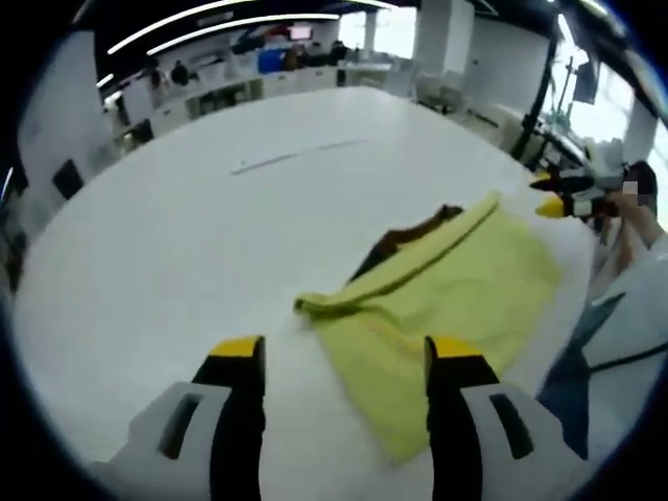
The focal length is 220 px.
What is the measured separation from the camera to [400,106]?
69.9cm

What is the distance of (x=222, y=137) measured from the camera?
0.501 m

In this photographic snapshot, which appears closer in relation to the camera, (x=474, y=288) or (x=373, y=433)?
(x=373, y=433)

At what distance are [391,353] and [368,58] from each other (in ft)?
15.109

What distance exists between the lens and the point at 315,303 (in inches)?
7.43

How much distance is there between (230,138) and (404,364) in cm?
62.0

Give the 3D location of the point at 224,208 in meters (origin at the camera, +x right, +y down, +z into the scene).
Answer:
(-0.184, -0.058, 0.309)

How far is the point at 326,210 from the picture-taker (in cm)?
30.8

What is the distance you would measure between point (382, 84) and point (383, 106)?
1.538 m

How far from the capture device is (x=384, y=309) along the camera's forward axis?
7.97 inches

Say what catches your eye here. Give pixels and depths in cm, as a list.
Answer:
- folded yellow garment (449,287): 22.5 cm

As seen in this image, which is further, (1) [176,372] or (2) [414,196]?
(2) [414,196]

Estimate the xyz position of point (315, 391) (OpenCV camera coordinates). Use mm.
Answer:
(-24, 128, 163)

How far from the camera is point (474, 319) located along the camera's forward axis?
7.88 inches

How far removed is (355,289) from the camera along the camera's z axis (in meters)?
0.206

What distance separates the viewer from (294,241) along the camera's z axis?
0.270m

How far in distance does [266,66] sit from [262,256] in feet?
7.765

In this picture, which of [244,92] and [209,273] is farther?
[244,92]
